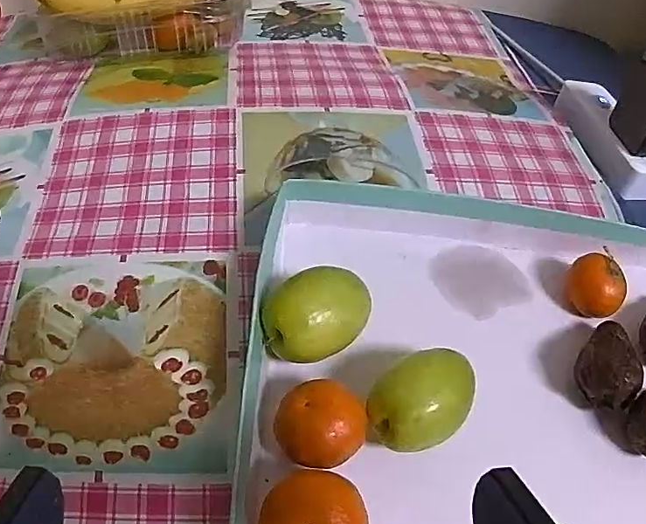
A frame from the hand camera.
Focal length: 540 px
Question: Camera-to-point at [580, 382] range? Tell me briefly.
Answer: Maybe 22.9 cm.

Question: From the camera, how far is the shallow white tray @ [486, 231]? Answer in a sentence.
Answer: The shallow white tray @ [486, 231] sits about 29.2 cm away.

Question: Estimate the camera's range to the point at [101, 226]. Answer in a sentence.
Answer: It's about 28.0 cm away.

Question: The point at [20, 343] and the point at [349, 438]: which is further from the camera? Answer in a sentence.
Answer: My answer is the point at [20, 343].

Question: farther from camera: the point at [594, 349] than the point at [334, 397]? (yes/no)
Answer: yes

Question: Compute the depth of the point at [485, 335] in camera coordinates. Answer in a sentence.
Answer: I'd say 25.6 cm.

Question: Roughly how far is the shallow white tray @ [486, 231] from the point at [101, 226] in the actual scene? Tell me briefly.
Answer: About 21.4 cm, straight-line.

